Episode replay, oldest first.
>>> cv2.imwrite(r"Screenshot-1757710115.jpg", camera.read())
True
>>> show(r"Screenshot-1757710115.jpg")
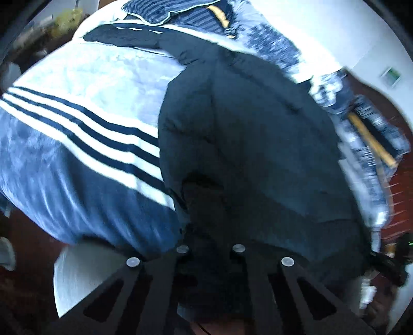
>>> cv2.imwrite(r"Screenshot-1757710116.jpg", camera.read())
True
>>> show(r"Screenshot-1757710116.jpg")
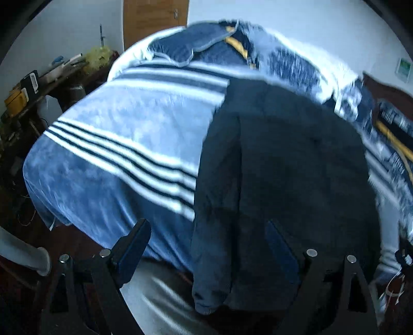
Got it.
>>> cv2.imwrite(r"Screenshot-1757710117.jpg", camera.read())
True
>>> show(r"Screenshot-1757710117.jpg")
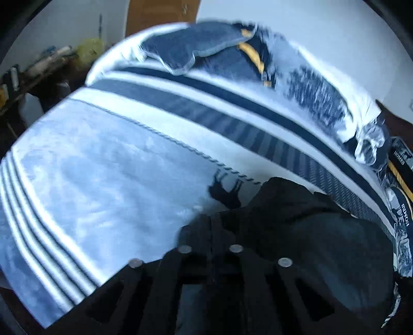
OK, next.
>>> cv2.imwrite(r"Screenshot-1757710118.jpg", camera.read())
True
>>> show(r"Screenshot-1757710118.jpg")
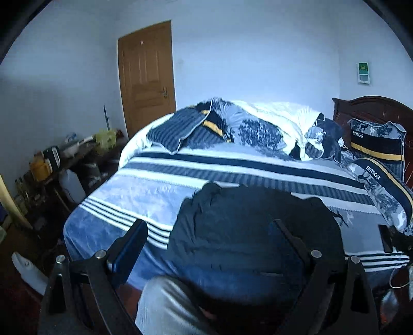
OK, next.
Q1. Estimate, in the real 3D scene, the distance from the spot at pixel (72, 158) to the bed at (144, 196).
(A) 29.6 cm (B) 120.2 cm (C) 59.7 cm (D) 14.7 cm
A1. B

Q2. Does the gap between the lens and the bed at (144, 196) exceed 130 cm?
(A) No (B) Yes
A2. A

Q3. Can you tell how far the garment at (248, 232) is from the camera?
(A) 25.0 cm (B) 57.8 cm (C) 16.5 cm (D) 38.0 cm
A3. D

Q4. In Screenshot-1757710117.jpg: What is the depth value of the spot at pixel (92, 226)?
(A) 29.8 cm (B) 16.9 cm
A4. B

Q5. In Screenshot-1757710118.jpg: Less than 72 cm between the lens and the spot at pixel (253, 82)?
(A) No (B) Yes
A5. A

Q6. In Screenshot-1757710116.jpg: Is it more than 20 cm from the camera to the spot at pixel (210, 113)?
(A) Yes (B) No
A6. A

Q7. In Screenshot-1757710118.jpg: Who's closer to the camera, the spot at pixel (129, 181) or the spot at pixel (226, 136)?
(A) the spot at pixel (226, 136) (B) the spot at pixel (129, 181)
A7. B

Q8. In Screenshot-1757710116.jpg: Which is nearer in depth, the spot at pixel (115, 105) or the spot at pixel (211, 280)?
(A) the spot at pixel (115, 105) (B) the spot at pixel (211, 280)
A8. B

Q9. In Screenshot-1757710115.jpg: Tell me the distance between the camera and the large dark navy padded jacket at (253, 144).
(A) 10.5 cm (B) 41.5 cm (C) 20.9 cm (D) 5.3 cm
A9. C

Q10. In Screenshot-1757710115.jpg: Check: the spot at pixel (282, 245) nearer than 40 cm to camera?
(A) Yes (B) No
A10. A

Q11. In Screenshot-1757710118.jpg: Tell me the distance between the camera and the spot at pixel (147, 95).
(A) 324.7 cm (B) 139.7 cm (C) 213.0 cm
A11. C

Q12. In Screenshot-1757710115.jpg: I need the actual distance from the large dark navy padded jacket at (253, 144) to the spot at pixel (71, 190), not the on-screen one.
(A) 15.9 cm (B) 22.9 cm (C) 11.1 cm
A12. B

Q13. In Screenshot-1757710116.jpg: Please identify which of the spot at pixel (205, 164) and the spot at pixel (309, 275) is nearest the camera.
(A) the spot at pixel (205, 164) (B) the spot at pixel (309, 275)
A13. B

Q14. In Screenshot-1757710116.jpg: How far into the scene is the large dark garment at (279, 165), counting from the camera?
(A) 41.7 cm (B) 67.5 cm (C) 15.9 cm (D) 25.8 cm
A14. D

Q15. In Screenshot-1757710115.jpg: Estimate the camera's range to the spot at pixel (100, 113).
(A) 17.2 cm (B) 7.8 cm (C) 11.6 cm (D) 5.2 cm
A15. A

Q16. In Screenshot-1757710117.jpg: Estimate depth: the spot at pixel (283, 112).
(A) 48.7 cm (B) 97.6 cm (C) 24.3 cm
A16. A

